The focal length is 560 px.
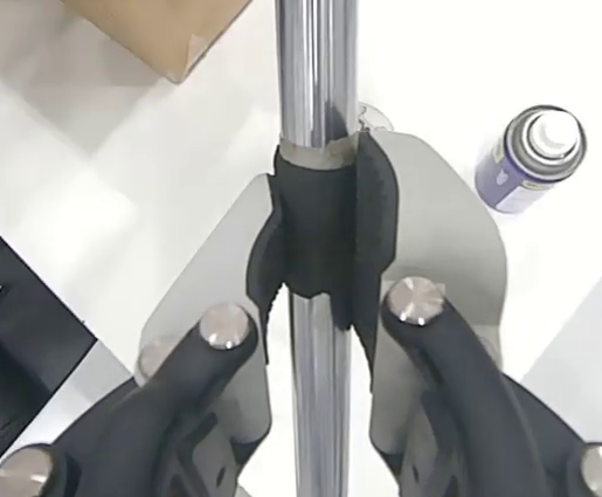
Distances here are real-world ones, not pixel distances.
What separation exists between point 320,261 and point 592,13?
39.2 centimetres

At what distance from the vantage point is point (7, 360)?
32.34 inches

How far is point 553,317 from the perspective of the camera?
0.377m

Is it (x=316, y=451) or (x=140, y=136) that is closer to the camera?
(x=316, y=451)

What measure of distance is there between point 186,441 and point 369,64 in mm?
373

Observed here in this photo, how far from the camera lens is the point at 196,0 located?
38.5 cm

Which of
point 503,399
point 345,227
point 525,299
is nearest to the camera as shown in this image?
point 503,399

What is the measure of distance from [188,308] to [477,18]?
389 millimetres

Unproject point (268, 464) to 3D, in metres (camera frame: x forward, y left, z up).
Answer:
(0.388, 0.021, -0.139)

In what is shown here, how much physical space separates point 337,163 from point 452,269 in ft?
0.112

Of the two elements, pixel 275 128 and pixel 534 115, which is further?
pixel 275 128

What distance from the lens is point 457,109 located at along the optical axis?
400 millimetres

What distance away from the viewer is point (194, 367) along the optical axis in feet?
0.280

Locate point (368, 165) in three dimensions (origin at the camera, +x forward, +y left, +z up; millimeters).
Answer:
(111, -13, 15)

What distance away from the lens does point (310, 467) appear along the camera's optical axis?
157 millimetres

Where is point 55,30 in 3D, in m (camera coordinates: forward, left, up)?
(0.445, 0.201, 0.169)

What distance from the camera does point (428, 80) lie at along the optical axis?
0.405 meters

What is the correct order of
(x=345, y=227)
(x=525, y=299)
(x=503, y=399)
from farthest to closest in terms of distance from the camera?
(x=525, y=299), (x=345, y=227), (x=503, y=399)

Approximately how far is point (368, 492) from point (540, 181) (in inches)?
8.64

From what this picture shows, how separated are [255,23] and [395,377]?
391mm

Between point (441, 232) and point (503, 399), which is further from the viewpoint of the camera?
point (441, 232)

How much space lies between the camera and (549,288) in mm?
380

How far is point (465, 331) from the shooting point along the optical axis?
84 mm
